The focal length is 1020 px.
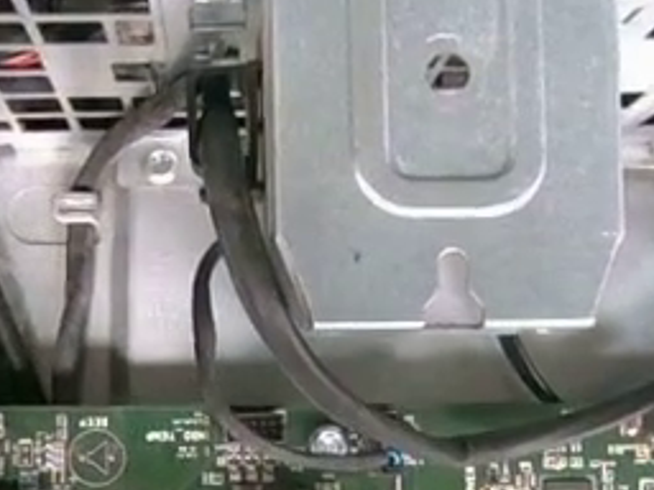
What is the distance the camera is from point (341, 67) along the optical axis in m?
0.15

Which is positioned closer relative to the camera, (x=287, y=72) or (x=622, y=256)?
(x=287, y=72)

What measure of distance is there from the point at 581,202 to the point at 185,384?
0.11 m

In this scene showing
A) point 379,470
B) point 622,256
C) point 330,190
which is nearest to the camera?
point 330,190

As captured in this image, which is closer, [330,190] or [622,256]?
[330,190]

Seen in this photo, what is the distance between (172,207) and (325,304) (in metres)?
0.10

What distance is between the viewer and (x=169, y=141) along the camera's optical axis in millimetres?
235

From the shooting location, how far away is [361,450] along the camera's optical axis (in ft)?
0.72

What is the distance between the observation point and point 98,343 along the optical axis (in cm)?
23.1

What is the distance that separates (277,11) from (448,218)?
38mm

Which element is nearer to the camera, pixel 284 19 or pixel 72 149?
pixel 284 19

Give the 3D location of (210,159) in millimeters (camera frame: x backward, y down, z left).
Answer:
(-160, -13, 18)

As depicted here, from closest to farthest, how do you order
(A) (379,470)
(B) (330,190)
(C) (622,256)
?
1. (B) (330,190)
2. (A) (379,470)
3. (C) (622,256)

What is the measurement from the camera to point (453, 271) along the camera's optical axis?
14.5 cm

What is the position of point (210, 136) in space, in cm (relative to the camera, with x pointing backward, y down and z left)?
(-16.2, -1.7, 1.8)

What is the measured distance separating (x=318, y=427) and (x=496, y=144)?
0.09 m

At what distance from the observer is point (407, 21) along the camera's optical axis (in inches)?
5.89

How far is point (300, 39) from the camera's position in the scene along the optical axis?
148 millimetres

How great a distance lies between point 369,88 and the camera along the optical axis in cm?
14.7

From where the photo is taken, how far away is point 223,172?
0.516ft

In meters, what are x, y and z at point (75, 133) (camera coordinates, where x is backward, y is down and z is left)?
(-0.231, -0.025, 0.058)
